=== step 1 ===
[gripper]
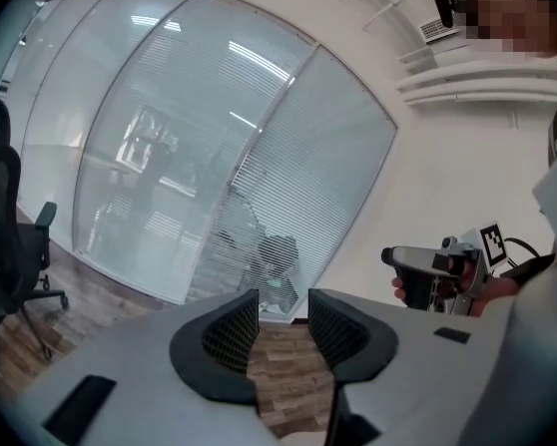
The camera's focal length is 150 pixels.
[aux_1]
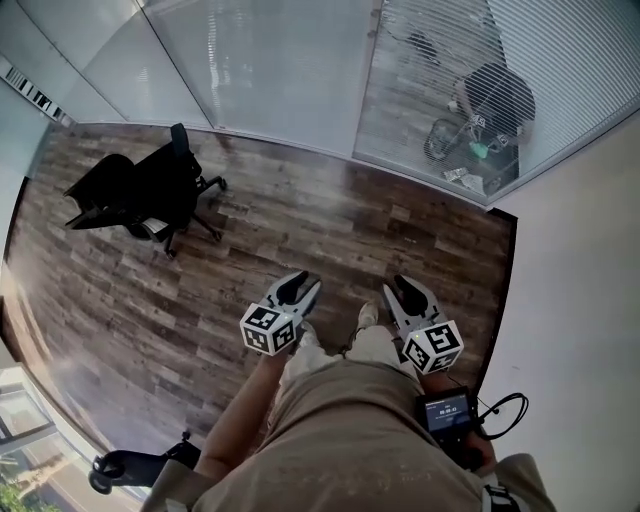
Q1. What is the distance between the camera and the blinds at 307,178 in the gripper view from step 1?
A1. 107.5 cm

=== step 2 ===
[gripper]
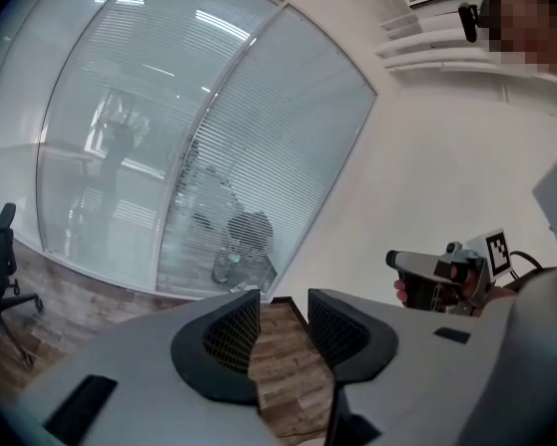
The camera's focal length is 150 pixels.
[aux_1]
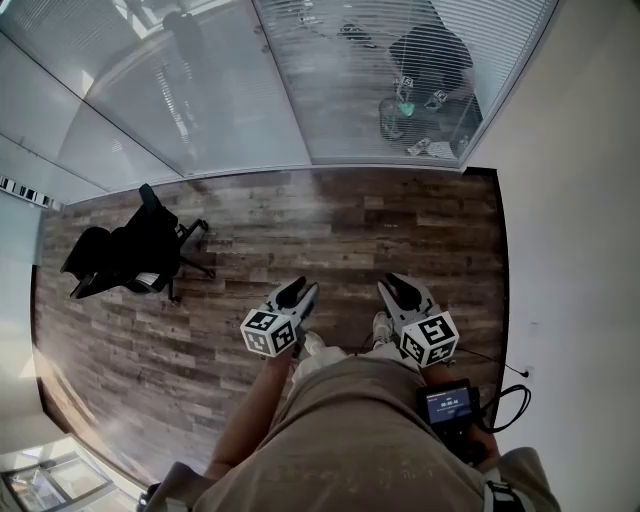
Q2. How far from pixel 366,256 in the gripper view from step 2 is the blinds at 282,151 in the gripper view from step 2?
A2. 104.5 cm

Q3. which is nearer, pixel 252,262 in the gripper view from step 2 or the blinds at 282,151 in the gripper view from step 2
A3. the blinds at 282,151 in the gripper view from step 2

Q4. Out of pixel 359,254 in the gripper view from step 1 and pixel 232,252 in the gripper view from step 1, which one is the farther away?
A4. pixel 359,254 in the gripper view from step 1

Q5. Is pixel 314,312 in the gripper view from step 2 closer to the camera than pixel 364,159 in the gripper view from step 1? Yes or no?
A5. yes

